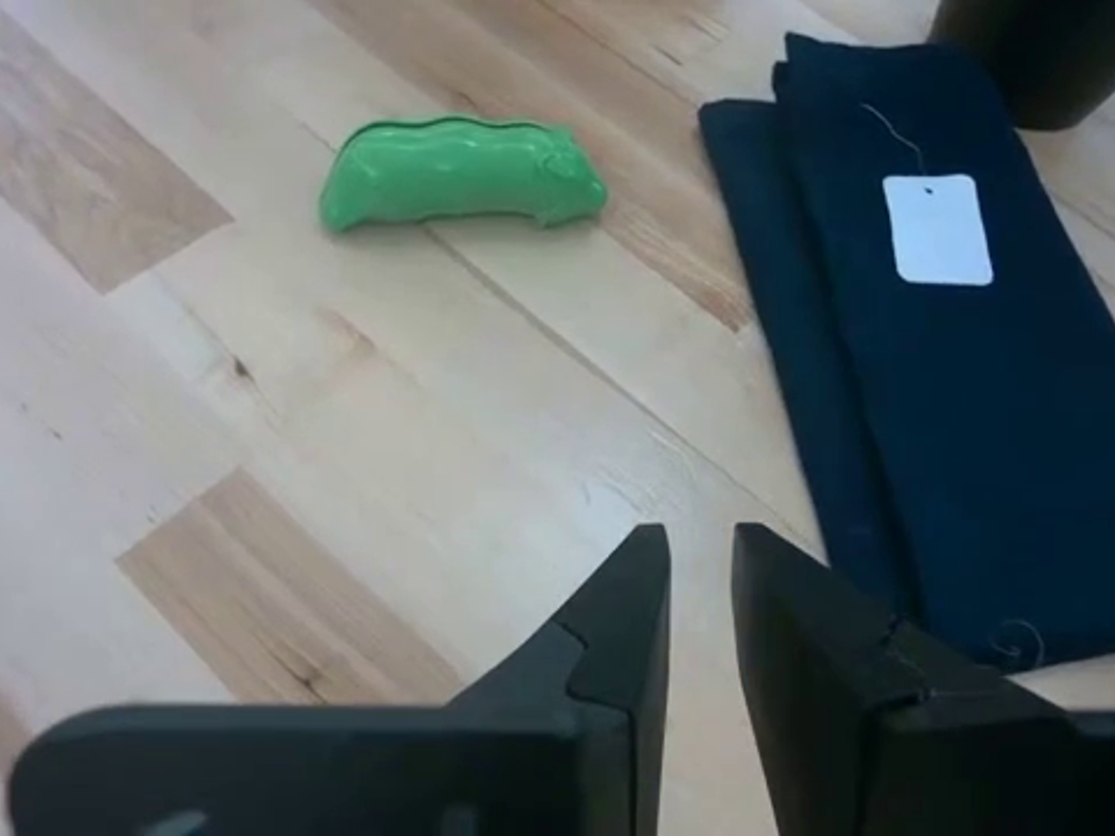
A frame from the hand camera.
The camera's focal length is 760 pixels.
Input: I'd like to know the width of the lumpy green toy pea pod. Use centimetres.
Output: 3.1 centimetres
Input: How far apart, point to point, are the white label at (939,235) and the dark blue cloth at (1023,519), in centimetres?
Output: 11.1 centimetres
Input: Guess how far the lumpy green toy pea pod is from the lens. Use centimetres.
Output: 24.1 centimetres
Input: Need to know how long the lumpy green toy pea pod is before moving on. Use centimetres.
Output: 8.4 centimetres
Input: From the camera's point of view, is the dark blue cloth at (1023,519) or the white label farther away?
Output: the white label
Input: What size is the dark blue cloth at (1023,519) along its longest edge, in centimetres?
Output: 22.9 centimetres
